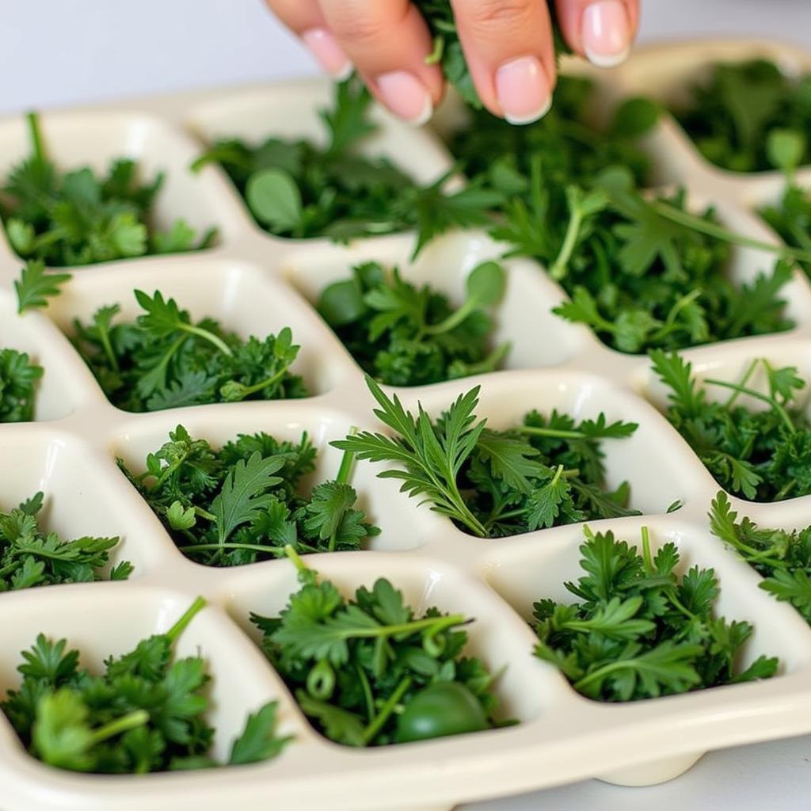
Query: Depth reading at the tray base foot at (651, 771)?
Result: 36.2 cm
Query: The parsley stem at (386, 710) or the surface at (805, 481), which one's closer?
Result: The parsley stem at (386, 710)
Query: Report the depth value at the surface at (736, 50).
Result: 54.0 cm
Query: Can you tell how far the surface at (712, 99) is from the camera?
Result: 52.7 cm
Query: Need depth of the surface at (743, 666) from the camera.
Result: 37.1 cm
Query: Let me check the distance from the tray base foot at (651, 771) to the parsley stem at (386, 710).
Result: 4.9 cm
